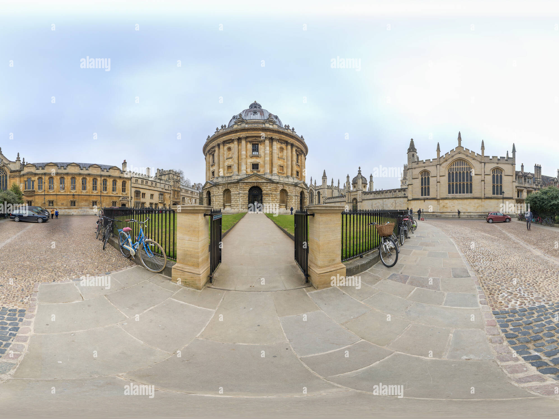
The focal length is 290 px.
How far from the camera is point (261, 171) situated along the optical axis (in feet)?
147

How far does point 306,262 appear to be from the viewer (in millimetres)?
6630

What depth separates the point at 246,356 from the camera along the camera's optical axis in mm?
3711

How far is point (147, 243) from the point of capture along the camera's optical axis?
7305 millimetres

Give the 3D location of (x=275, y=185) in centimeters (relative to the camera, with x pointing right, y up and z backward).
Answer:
(-84, 359, -4312)

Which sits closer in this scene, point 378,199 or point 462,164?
point 462,164

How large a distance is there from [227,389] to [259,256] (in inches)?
207

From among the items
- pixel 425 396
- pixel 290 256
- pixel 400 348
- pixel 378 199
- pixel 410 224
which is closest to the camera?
pixel 425 396

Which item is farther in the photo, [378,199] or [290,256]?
[378,199]

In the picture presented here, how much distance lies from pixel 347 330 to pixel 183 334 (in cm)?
249

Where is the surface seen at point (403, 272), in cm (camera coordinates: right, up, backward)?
(301, -154, -732)

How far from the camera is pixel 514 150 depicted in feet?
150

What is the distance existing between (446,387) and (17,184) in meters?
62.5

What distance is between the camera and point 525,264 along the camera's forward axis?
28.7 ft

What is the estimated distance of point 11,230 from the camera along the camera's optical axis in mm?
16174

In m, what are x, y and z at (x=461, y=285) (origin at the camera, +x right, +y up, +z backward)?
(3.93, -1.67, -6.58)

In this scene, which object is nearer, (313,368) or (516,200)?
(313,368)

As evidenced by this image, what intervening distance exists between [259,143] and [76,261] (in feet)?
130

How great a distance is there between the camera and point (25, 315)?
4478mm

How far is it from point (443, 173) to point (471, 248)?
4050 centimetres

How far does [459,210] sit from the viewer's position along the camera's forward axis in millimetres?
44915

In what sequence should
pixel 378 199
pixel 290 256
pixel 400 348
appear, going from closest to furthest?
pixel 400 348
pixel 290 256
pixel 378 199

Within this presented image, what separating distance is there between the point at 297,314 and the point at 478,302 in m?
3.57
